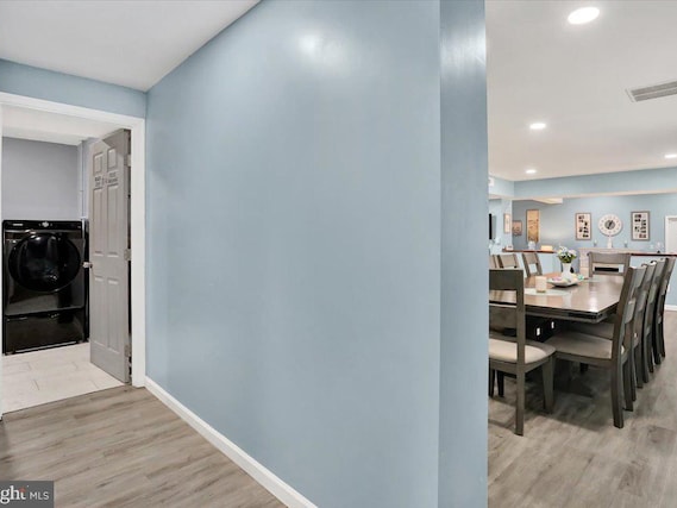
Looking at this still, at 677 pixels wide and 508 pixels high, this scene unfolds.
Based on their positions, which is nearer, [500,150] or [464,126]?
[464,126]

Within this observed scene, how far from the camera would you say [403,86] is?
1.39 metres

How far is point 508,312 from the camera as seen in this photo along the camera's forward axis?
8.44 ft

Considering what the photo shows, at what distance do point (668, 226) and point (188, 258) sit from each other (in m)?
10.7

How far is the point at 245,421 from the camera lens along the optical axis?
2232 mm

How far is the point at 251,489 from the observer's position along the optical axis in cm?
206

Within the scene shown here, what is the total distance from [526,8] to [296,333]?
2098mm

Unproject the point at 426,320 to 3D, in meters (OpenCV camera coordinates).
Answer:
(0.29, 0.22, 1.34)

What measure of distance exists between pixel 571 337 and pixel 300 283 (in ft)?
7.66

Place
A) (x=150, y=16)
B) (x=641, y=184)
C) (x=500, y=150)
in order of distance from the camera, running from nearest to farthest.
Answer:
(x=150, y=16) → (x=500, y=150) → (x=641, y=184)

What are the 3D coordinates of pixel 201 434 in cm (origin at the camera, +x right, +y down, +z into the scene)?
(-87, 116, 264)

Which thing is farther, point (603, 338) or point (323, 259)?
point (603, 338)

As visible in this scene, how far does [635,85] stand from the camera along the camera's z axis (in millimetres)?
3156

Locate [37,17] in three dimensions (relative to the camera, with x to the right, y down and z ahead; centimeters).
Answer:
(-167, -131, 232)

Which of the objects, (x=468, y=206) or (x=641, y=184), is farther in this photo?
(x=641, y=184)

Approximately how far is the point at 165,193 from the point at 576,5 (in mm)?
2867

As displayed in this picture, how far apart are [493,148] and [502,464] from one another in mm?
4346

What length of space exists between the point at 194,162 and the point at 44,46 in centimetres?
117

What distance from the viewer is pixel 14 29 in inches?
96.3

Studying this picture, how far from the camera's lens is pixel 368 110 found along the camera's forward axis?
152 cm

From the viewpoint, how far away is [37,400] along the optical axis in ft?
10.7

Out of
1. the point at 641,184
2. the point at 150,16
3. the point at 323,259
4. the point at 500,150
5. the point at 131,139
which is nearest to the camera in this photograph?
the point at 323,259

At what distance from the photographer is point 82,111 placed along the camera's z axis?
10.4ft
